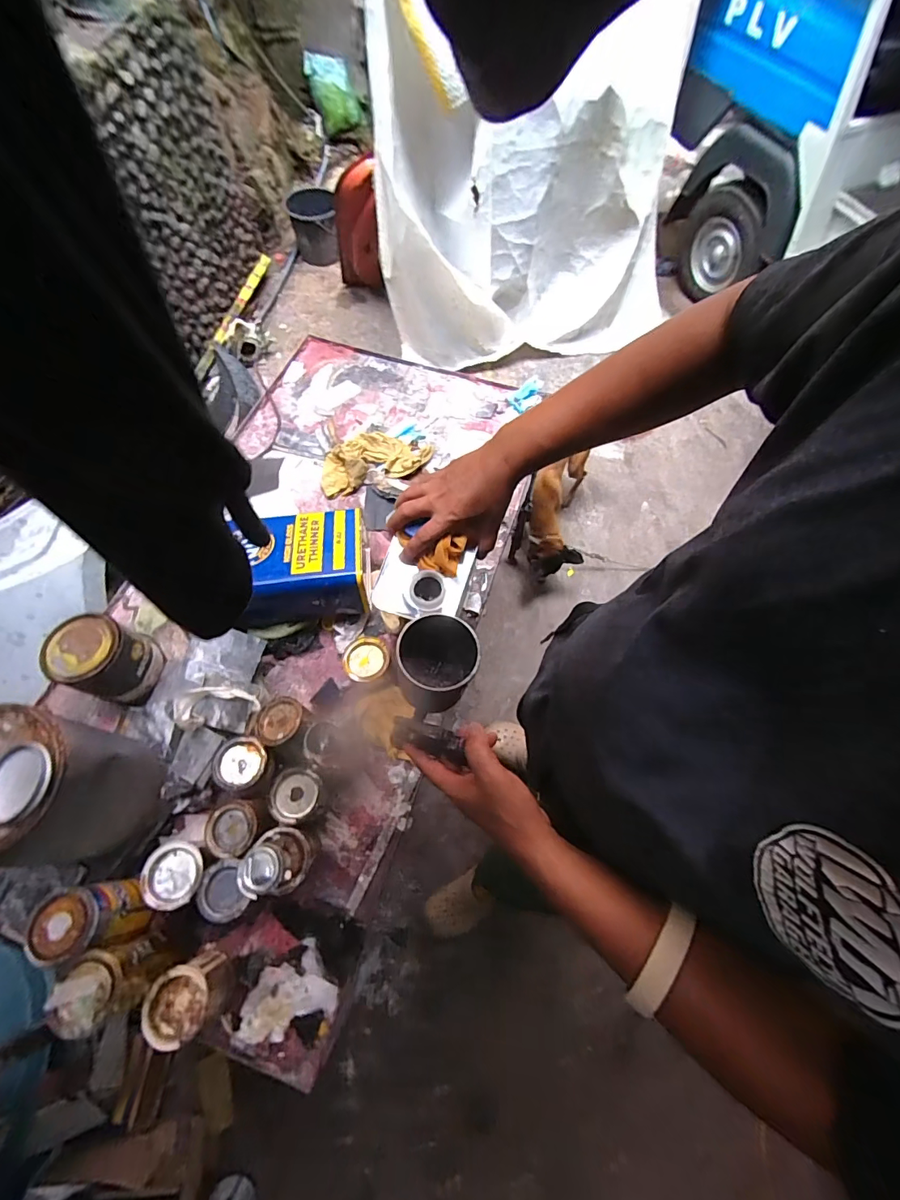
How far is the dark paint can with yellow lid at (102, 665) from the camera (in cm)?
68.3
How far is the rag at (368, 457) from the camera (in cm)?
94.0
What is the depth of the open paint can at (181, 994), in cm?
55.0
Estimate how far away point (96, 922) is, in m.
0.516
